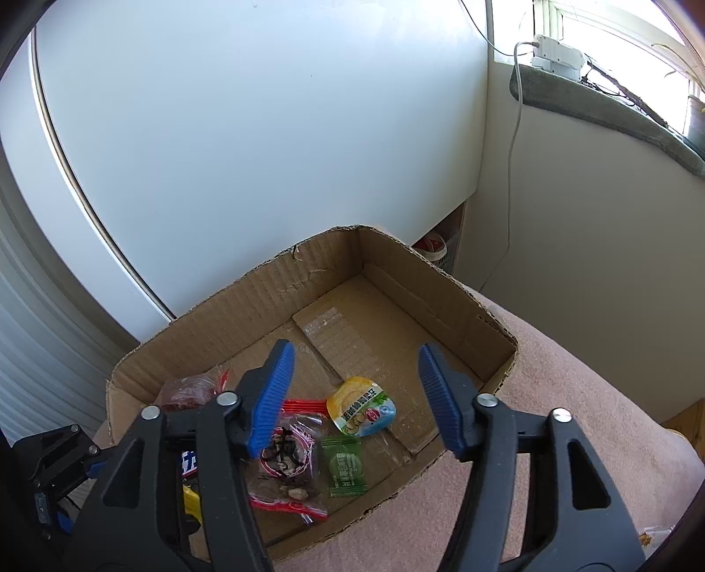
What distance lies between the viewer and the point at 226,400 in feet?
0.240

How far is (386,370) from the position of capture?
195 mm

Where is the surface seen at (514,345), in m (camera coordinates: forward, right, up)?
(0.134, 0.093, -0.039)

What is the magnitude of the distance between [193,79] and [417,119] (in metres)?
0.287

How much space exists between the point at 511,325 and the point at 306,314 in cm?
18.1

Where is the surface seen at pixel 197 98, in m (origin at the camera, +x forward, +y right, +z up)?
(0.140, -0.113, 0.130)

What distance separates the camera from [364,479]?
0.141m

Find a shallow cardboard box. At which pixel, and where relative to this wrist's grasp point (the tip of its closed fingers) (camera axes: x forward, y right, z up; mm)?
(396, 264), offset (83, 32, 47)

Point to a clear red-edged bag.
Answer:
(286,458)

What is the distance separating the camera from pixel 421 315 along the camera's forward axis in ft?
0.700

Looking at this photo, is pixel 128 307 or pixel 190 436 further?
pixel 128 307

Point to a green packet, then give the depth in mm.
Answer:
(343,466), 141 mm

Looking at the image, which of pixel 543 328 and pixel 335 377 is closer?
pixel 335 377

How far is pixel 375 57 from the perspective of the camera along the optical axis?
21.9 centimetres

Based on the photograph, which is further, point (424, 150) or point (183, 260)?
point (424, 150)

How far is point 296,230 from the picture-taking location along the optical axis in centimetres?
27.8

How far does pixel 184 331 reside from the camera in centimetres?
17.9

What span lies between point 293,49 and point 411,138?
210mm

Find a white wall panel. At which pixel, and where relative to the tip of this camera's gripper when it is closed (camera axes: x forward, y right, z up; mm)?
(264,132), offset (67, -76, 159)

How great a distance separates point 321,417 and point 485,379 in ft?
0.393

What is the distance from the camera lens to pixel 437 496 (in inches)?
5.09

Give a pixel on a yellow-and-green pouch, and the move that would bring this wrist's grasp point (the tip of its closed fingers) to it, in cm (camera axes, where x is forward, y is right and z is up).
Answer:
(361,407), offset (3.0, 0.3, -4.6)
